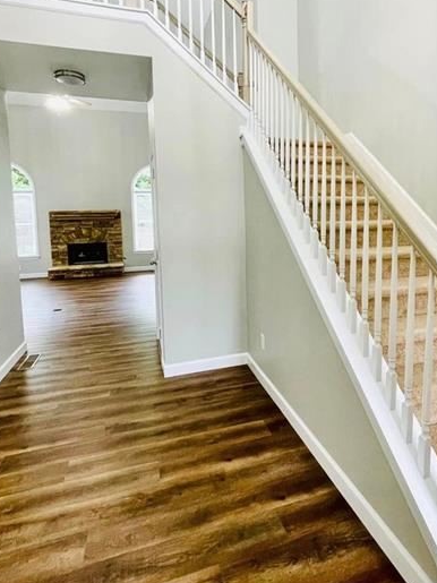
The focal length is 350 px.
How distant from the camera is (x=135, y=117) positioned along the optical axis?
8.53 metres

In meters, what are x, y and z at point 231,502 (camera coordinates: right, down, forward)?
(0.08, 1.02, 1.91)

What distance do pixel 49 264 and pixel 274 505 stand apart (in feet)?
27.0

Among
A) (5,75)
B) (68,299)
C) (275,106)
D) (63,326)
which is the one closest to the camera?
(275,106)

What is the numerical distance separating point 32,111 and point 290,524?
366 inches

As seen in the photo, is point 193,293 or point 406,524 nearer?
point 406,524

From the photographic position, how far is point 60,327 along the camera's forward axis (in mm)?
4929

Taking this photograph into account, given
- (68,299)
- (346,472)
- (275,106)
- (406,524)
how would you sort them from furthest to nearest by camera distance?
(68,299)
(275,106)
(346,472)
(406,524)

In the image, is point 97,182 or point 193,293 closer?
point 193,293

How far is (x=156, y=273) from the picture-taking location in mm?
3468

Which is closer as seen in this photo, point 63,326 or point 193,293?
point 193,293

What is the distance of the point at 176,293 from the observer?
3088 millimetres

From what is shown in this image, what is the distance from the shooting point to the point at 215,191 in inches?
118

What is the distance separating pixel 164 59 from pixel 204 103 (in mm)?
443

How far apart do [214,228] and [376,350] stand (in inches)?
74.1

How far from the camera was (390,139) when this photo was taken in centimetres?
263

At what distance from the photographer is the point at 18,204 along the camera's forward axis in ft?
27.6

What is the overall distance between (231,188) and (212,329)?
128cm

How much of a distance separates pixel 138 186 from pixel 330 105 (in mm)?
6455

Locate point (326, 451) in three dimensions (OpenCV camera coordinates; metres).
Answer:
(0.61, 0.86, 2.02)

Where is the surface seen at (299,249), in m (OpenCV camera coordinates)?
(0.50, -0.27, 2.07)

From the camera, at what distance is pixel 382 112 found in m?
2.66

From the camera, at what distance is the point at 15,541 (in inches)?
72.5
